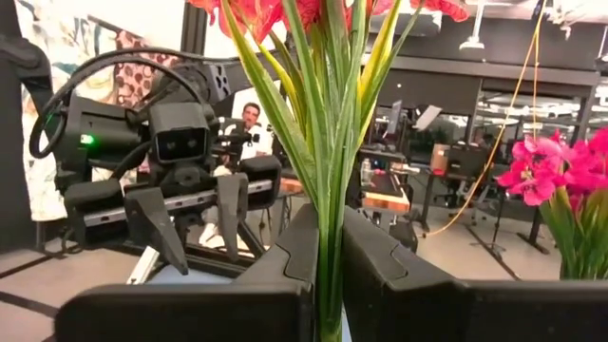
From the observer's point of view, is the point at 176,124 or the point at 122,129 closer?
the point at 176,124

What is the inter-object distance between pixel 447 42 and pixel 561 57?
1327 mm

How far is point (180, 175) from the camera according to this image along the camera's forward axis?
27.9 cm

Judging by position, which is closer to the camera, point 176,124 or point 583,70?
point 176,124

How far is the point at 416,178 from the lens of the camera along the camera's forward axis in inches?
160.30

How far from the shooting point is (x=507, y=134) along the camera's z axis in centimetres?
397.6

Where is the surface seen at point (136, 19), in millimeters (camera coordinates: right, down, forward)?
(-1693, -1515, 3115)

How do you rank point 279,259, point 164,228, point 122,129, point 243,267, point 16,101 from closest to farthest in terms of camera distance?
1. point 279,259
2. point 164,228
3. point 122,129
4. point 243,267
5. point 16,101

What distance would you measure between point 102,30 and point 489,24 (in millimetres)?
4236

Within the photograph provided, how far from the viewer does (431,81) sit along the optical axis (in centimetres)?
405.4

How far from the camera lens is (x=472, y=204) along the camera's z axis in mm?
4056

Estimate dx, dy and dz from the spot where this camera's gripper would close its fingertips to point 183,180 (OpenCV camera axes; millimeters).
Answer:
(-118, -6, 172)

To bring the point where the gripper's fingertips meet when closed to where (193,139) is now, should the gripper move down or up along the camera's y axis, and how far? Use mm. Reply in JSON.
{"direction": "up", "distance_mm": 44}

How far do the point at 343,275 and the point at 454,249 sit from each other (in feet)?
11.768

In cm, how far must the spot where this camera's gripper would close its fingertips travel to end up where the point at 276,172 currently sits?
21.7

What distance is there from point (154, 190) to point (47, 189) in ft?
8.683

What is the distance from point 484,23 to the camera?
3.788 meters

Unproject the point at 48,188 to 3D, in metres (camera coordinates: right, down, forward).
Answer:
(-1.870, 0.154, 2.249)

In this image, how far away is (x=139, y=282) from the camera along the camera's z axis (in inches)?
20.94

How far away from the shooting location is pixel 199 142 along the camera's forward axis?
27.9 centimetres

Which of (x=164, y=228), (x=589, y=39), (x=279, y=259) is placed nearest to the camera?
(x=279, y=259)

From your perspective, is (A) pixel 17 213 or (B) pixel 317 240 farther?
(A) pixel 17 213

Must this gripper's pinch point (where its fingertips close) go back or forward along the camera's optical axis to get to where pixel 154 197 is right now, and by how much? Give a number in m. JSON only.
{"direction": "forward", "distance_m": 0.147}

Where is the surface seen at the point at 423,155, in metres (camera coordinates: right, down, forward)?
(1.661, -0.171, 4.210)

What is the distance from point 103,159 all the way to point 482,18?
15.197 feet

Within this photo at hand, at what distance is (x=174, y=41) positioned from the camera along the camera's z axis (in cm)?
327.1

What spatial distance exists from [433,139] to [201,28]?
4.082 m
